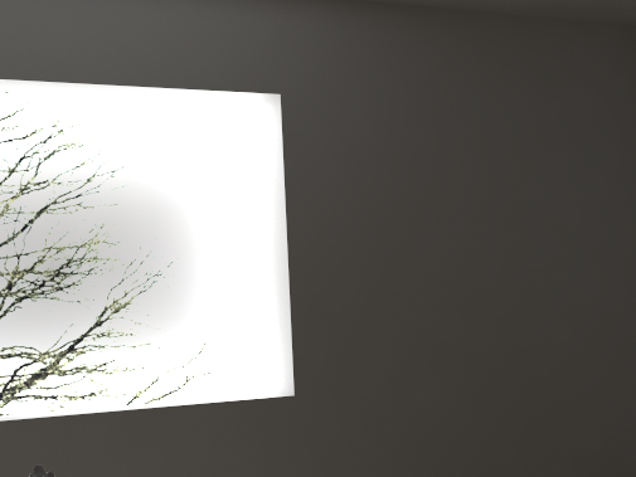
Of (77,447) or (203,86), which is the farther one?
(203,86)

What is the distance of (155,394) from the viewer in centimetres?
479

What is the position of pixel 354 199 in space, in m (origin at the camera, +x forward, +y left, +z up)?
(4.83, -0.16, 0.17)

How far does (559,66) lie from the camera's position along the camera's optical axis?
5.39 meters

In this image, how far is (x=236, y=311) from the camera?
16.4 ft

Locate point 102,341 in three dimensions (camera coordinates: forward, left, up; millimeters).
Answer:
(4706, 905, -436)

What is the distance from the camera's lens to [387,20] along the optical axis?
4970mm

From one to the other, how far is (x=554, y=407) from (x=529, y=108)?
1415 millimetres

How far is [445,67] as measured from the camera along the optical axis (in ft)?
16.7

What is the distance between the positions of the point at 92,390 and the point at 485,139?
2092 mm

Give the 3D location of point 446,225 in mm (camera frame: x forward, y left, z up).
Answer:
(5032, -579, 56)

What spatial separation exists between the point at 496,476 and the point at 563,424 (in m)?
0.45

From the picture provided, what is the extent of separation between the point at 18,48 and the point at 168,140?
2.81 feet

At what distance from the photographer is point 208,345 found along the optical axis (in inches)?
193

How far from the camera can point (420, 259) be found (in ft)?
16.3

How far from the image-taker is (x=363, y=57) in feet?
16.1

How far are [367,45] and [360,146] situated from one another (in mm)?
441

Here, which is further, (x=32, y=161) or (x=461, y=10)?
(x=461, y=10)

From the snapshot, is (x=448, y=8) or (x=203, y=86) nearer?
(x=203, y=86)

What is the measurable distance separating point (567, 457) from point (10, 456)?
2600mm

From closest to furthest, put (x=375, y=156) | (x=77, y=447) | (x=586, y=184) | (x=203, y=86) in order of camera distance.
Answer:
(x=77, y=447) → (x=203, y=86) → (x=375, y=156) → (x=586, y=184)

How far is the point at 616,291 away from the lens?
5.45 m

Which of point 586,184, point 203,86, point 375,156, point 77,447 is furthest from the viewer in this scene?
point 586,184
